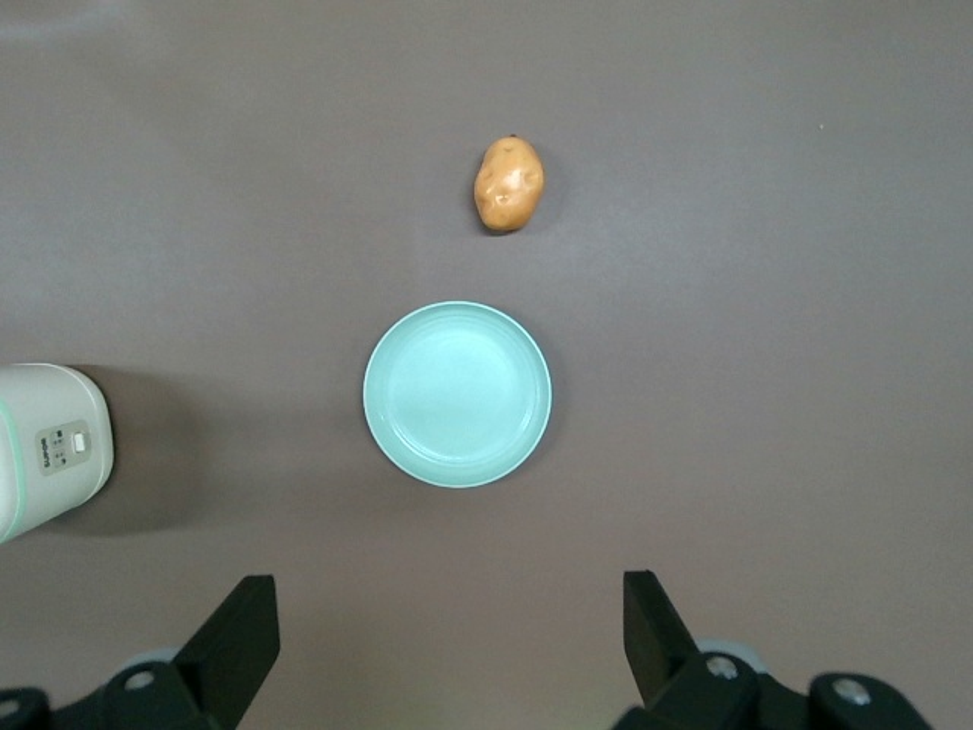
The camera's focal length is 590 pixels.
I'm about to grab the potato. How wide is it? Roughly 66 mm.
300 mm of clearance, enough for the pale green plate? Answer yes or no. Yes.
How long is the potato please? Roughly 92 mm.
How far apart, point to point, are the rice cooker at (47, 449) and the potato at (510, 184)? Roughly 498 mm.
